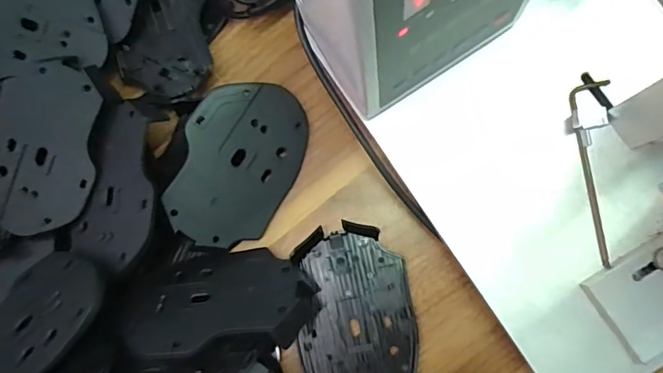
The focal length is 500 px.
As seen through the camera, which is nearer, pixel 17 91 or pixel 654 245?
pixel 654 245

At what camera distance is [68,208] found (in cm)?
32.0

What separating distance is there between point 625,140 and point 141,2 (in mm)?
315

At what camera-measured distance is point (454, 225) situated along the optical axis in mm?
298

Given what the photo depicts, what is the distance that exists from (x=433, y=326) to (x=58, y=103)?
0.277 metres

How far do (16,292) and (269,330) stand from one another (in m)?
0.167

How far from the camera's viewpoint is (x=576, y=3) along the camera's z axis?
31.2 cm

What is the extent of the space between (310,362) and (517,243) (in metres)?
0.147

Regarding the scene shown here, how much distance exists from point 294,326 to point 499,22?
0.663ft

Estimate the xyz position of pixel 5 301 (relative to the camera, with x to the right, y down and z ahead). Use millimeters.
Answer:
(-207, 73, 307)

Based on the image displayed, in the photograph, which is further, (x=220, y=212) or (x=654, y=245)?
(x=220, y=212)

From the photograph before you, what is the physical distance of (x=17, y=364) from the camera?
0.275m

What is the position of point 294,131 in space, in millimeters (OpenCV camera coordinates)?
(-24, -36, 330)

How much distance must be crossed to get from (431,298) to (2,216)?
0.289 metres

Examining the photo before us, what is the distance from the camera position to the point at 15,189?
323 mm

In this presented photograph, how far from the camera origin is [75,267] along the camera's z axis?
0.301 metres

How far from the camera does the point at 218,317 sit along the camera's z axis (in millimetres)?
285

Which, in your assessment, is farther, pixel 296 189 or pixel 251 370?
pixel 296 189

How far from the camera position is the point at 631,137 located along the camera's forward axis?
286 mm

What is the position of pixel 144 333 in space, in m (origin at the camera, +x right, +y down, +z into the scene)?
(-0.110, 0.087, 0.287)

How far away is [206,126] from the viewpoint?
0.315 meters
